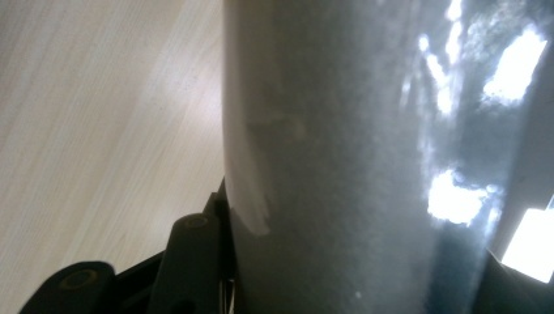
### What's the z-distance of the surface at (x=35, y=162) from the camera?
~6.8 inches

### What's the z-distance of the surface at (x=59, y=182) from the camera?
~7.7 inches

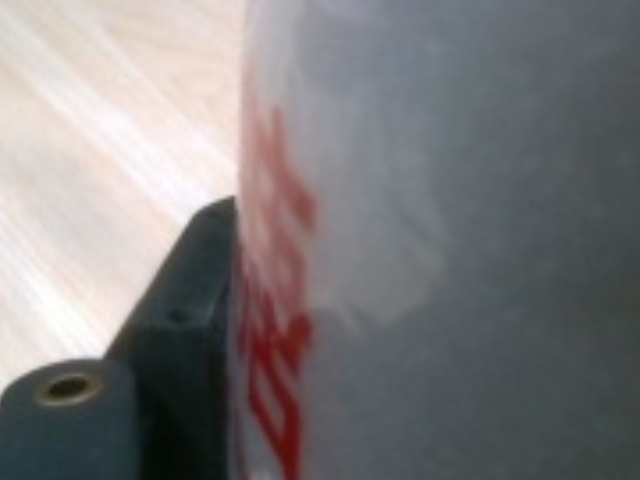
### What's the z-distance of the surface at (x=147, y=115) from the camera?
~11.6 inches

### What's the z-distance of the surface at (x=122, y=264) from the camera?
~8.9 inches

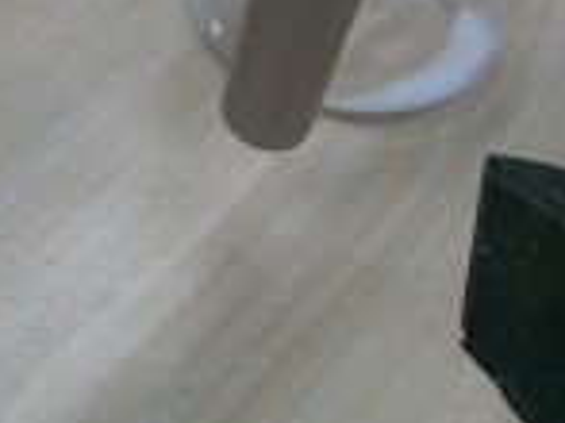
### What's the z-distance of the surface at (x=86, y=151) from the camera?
~7.2 inches

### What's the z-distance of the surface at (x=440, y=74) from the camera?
~7.9 inches

